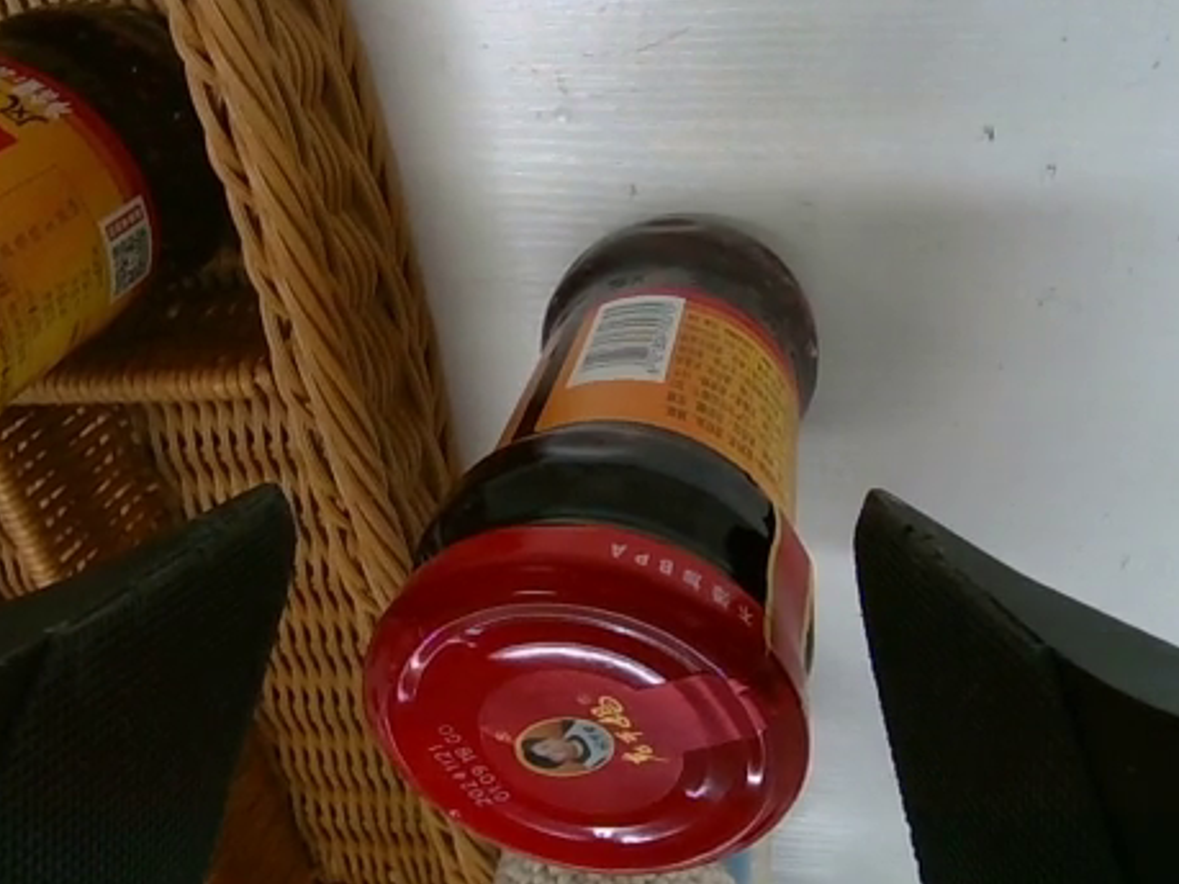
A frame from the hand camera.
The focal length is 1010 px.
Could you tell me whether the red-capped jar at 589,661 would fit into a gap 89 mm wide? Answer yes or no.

Yes

